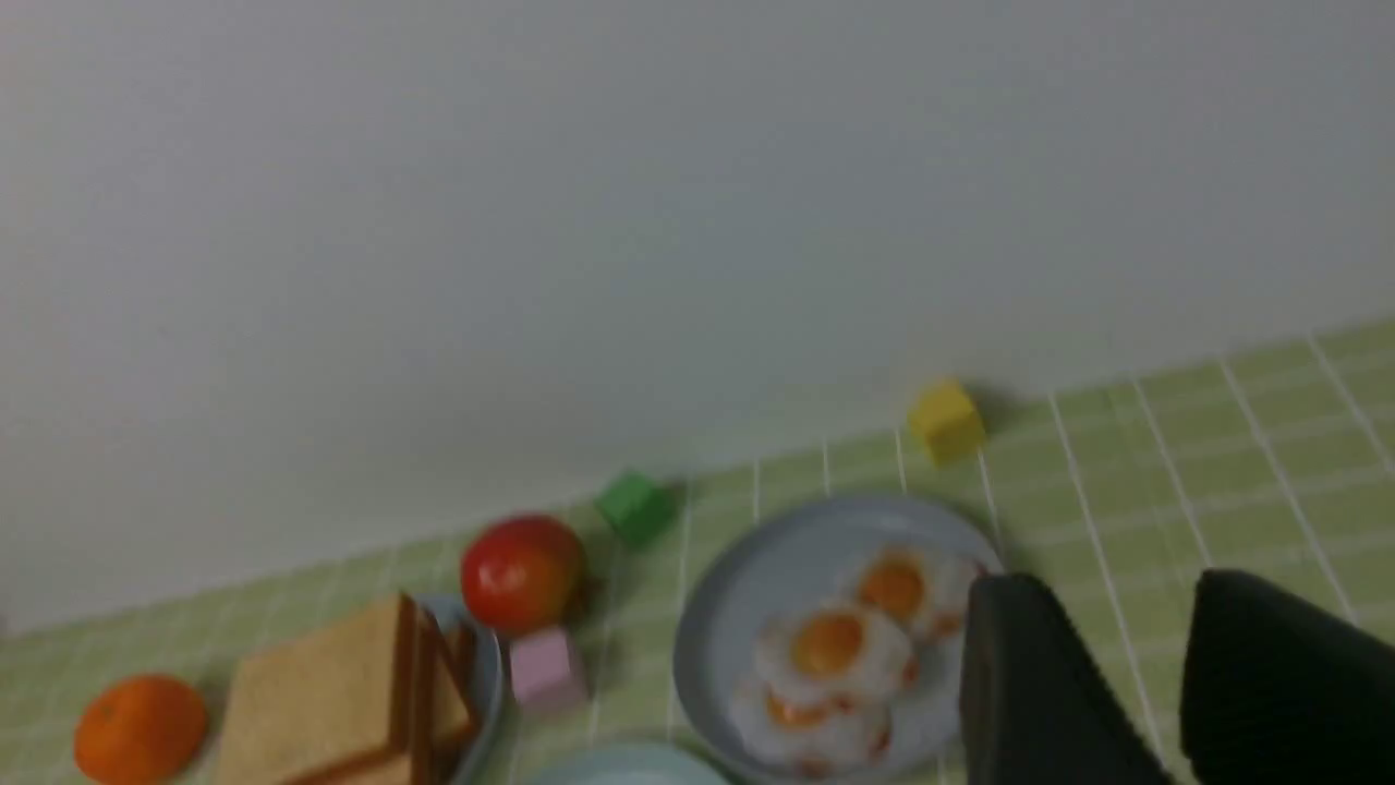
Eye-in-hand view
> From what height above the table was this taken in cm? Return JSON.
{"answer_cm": 39.2}
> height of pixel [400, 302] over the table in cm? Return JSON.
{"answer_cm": 15.9}
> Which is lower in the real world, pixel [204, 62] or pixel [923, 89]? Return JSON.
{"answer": "pixel [923, 89]"}
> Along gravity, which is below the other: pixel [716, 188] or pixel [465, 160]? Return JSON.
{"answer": "pixel [716, 188]"}
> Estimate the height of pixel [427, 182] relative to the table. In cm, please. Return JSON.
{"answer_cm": 21.4}
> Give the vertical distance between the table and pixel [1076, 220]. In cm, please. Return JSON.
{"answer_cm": 9.5}
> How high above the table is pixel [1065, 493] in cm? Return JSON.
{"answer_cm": 0.0}
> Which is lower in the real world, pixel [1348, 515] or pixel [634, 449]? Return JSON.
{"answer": "pixel [1348, 515]"}
